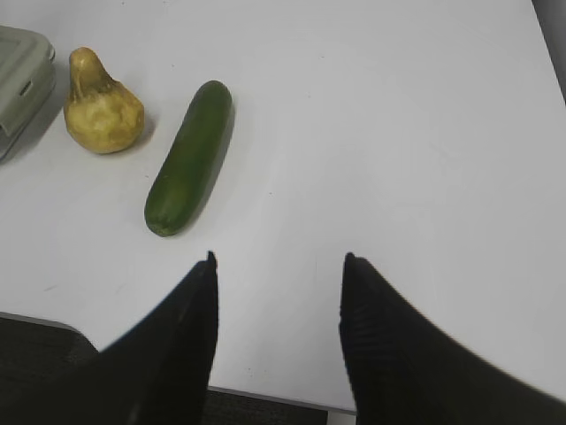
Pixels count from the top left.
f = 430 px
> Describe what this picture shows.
Two black gripper fingers reach over a white tabletop with a green cucumber, a yellowish-brown pear-shaped item and part of a grey object at the left edge.
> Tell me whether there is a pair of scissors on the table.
No, there are no scissors.
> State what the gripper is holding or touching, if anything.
The gripper is not holding anything.
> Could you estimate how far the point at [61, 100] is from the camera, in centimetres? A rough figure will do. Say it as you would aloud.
forty-four centimetres
